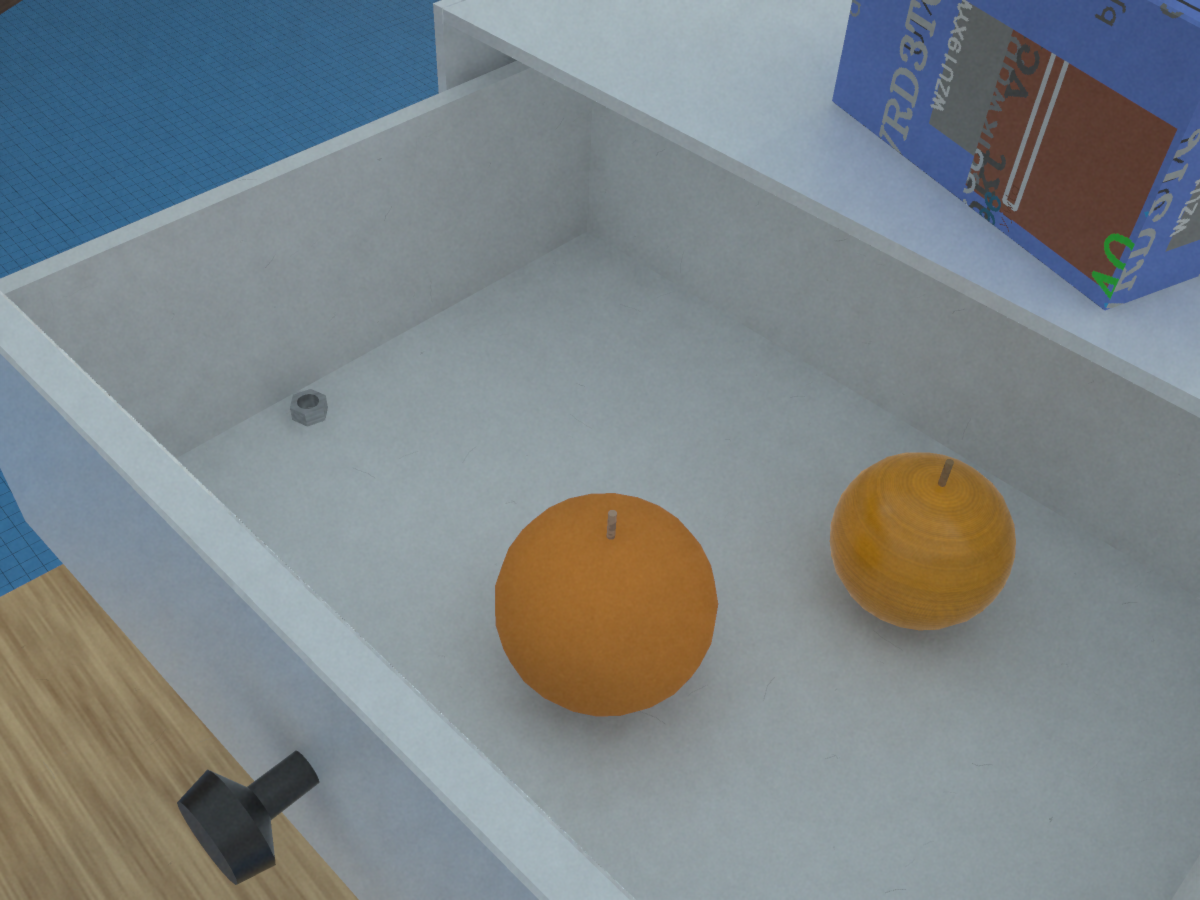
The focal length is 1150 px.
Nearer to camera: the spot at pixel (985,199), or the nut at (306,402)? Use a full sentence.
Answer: Of the spot at pixel (985,199) and the nut at (306,402), the one in front from the camera's view is the spot at pixel (985,199).
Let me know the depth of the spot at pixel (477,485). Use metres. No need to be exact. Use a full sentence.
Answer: The depth of the spot at pixel (477,485) is 0.43 meters.
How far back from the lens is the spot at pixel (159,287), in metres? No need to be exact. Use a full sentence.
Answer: The distance from the camera to the spot at pixel (159,287) is 0.39 meters.
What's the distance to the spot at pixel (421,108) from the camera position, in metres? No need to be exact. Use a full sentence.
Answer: Looking through the camera, the spot at pixel (421,108) is about 0.44 meters away.
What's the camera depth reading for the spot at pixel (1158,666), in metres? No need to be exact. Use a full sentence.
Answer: From the viewpoint of this photo, the spot at pixel (1158,666) is 0.38 meters away.
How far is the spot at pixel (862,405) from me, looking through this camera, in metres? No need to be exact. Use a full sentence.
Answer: The estimated depth of the spot at pixel (862,405) from the camera is 0.47 meters.
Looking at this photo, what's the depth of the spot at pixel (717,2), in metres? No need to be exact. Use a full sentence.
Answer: From the lens, the spot at pixel (717,2) is about 0.44 meters away.
